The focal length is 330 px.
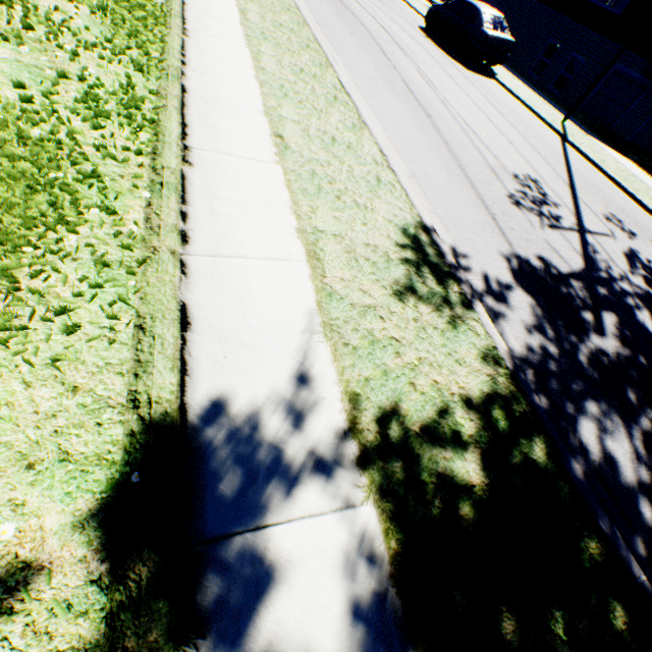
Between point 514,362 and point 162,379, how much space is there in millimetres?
3384

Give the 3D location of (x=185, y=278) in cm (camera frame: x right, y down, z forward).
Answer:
(-119, -40, 277)

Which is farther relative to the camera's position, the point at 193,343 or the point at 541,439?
the point at 541,439

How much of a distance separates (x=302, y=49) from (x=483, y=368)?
8.20 metres

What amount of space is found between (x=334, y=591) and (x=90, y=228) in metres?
3.29

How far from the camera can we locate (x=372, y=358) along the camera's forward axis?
2.90 metres

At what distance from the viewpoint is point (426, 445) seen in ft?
8.43

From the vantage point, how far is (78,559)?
167 centimetres

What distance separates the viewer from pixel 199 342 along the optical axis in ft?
8.09

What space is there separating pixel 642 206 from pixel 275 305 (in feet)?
39.1

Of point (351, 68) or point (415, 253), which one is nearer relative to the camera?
point (415, 253)

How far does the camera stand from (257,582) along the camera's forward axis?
1.77 m

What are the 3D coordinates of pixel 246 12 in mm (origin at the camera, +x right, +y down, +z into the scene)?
(-1889, -7398, 7699)

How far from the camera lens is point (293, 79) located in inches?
243

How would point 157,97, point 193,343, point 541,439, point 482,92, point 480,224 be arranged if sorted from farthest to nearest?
1. point 482,92
2. point 480,224
3. point 157,97
4. point 541,439
5. point 193,343

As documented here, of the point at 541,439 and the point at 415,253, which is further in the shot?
the point at 415,253

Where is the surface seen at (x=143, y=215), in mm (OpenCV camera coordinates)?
(-1770, -1070, 3156)

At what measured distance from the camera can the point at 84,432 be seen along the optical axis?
6.53 feet

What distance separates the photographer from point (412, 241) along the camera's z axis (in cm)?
422

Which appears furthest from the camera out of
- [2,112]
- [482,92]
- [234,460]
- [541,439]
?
[482,92]

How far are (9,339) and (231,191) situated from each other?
2433mm

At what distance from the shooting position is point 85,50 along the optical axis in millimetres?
4543

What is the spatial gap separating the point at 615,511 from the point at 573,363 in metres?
1.68
